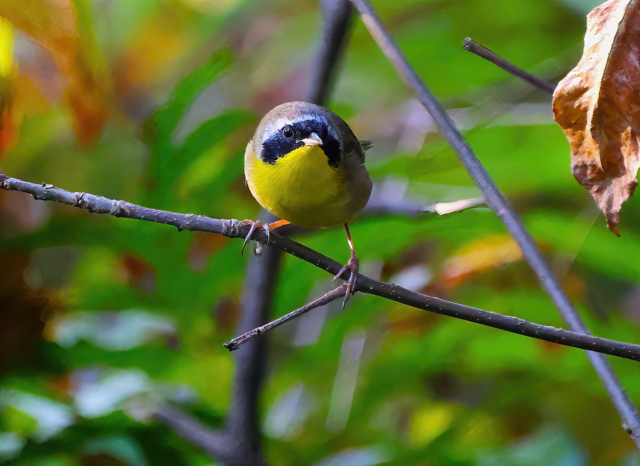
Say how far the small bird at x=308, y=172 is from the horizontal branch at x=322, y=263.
101 mm
